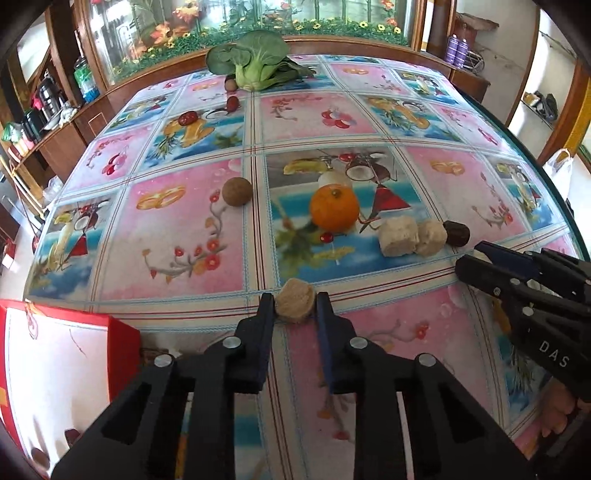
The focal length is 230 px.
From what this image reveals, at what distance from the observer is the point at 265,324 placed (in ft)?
0.307

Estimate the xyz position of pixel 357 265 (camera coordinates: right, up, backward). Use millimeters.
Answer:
(41, -14, -140)

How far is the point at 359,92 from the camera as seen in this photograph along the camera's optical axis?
287 mm

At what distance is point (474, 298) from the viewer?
0.121m

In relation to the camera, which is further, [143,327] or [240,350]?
[143,327]

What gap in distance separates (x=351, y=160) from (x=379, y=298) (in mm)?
126

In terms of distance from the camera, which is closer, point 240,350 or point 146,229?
point 240,350

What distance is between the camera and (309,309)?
11.4cm

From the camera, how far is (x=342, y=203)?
0.136 metres

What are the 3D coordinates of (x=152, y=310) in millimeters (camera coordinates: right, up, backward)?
(-93, -45, -125)

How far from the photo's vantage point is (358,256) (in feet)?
0.470

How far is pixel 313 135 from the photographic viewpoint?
0.704 feet

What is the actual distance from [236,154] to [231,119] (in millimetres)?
82

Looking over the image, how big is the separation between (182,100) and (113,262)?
0.309 metres

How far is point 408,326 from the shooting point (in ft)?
0.384

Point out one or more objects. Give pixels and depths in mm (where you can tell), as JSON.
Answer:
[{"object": "brown round fruit", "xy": [236, 191], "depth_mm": 155}, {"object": "red-rimmed white tray", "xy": [55, 369]}, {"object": "fruit-patterned tablecloth", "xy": [177, 236], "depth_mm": 155}, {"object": "green leafy vegetable", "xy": [255, 63], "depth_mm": 251}]

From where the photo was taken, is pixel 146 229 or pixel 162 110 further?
pixel 162 110

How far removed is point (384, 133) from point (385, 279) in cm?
17.5
